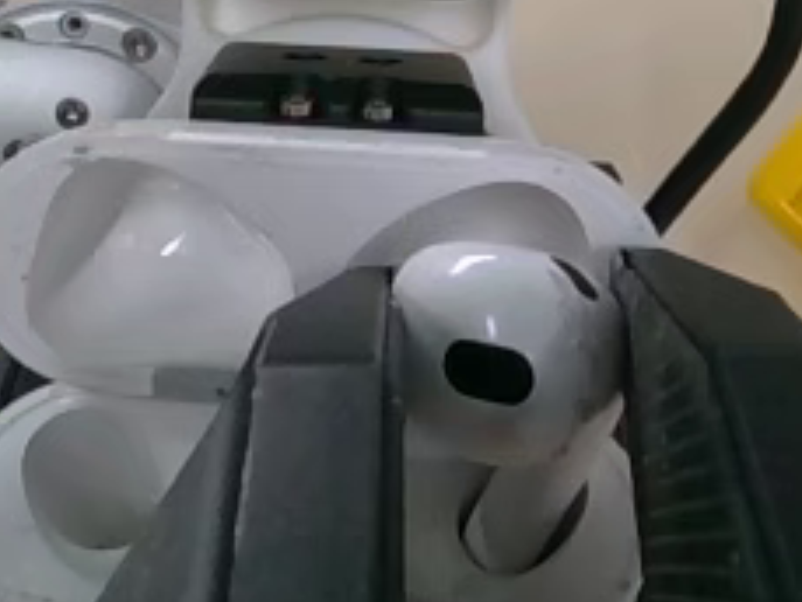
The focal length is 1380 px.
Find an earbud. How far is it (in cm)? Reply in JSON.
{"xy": [509, 330], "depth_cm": 9.5}
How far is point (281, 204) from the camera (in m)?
0.115
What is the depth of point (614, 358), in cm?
9.7
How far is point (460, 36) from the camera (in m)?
0.186
